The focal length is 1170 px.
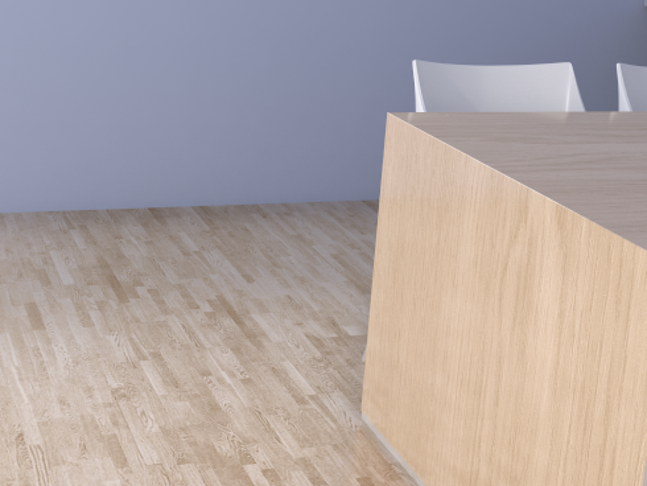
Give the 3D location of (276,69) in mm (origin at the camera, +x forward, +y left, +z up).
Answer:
(4185, 168, 623)

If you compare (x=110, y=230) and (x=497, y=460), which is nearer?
(x=497, y=460)

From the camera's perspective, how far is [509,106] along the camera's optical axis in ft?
9.52

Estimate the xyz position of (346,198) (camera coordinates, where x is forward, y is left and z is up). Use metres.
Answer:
(4.45, -0.09, 0.17)

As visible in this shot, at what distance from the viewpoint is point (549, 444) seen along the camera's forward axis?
195 cm

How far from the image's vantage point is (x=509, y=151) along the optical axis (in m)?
2.22

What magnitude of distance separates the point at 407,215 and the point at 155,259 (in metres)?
1.42

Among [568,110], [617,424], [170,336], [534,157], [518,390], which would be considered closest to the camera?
[617,424]

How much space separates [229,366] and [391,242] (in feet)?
2.14

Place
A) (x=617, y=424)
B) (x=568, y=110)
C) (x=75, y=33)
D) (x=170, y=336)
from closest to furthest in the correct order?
(x=617, y=424) < (x=568, y=110) < (x=170, y=336) < (x=75, y=33)

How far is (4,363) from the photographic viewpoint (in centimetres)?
286

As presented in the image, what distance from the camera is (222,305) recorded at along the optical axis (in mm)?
3325

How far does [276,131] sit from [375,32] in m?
0.52

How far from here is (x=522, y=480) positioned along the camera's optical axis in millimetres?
2038

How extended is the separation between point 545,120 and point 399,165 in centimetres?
35

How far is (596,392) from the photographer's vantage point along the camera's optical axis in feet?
5.95

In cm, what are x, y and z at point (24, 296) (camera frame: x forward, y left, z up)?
(329, 83, -15)

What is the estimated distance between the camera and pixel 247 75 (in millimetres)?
4152

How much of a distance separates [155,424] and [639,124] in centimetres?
126

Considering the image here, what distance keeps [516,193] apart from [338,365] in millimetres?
1100

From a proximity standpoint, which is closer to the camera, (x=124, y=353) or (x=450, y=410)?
(x=450, y=410)

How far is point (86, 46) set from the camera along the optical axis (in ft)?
12.9
